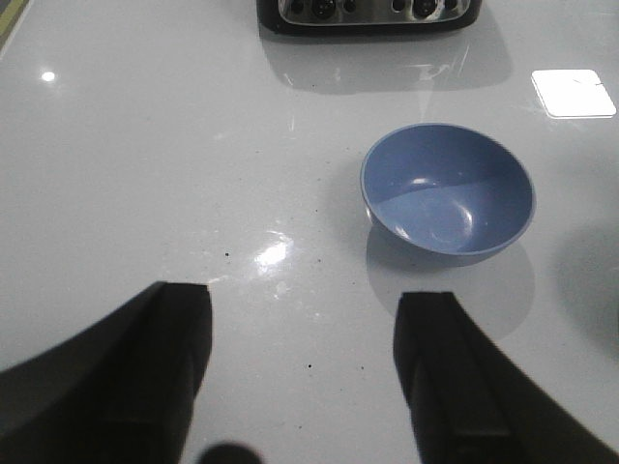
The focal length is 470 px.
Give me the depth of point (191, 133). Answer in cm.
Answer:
48.3 cm
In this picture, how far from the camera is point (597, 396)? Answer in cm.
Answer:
33.4 cm
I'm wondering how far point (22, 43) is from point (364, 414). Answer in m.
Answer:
0.568 m
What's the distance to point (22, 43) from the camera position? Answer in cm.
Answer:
57.3 cm
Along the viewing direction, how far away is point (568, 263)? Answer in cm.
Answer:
39.7 cm
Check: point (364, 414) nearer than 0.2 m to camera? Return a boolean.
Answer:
false
